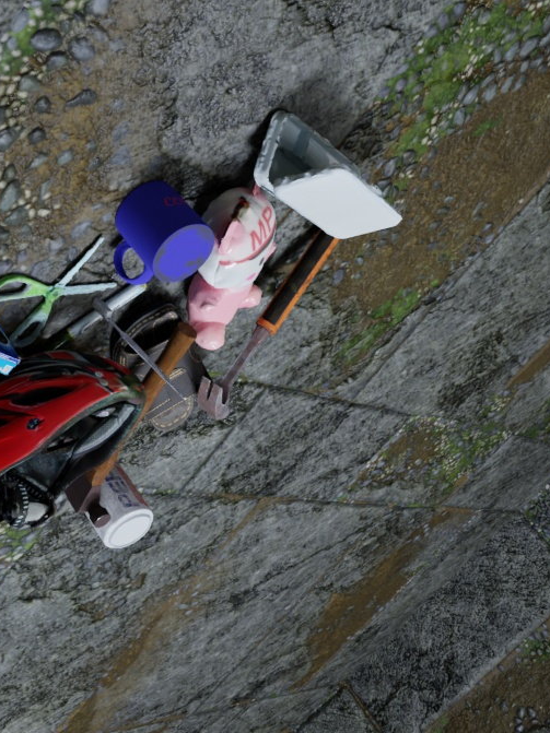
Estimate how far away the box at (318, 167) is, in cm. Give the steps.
Opposite edges: (269, 125), (398, 224)
Actual size across the line of sight: about 19.1 cm
Apparent size = sqrt((398 - 269)^2 + (224 - 125)^2) = 163 px
Focal length: about 1000 px
Depth = focal length * actual size / apparent size = 1000 * 19.1 / 163 = 117.2 cm
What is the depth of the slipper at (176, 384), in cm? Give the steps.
Opposite edges: (137, 318), (189, 418)
Actual size across the line of sight: about 14.9 cm
Apparent size = sqrt((189 - 137)^2 + (418 - 318)^2) = 113 px
Depth = focal length * actual size / apparent size = 1000 * 14.9 / 113 = 131.9 cm
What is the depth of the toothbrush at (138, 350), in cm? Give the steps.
Opposite edges: (92, 304), (182, 397)
Actual size across the line of sight: about 14.8 cm
Apparent size = sqrt((182 - 92)^2 + (397 - 304)^2) = 129 px
Depth = focal length * actual size / apparent size = 1000 * 14.8 / 129 = 114.7 cm
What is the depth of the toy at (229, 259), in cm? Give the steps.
Opposite edges: (248, 188), (215, 350)
Actual size across the line of sight: about 19.9 cm
Apparent size = sqrt((248 - 215)^2 + (350 - 188)^2) = 165 px
Depth = focal length * actual size / apparent size = 1000 * 19.9 / 165 = 120.6 cm
